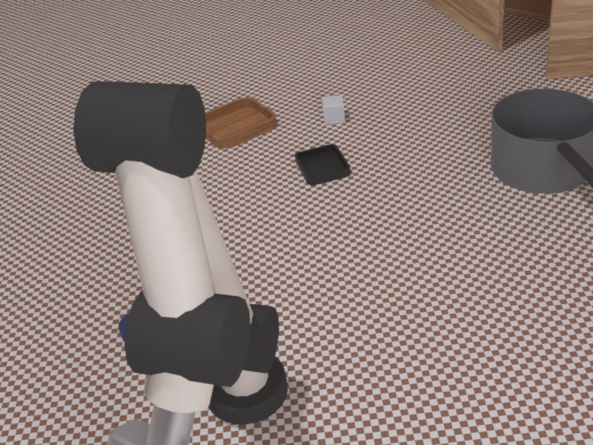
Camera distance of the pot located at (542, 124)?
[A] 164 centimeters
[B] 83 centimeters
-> A
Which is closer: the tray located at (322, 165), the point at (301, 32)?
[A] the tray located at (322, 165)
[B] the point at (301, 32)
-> A
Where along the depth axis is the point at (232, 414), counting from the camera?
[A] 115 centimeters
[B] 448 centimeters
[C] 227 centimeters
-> A
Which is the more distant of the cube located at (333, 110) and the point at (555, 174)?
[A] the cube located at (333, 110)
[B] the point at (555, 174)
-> A
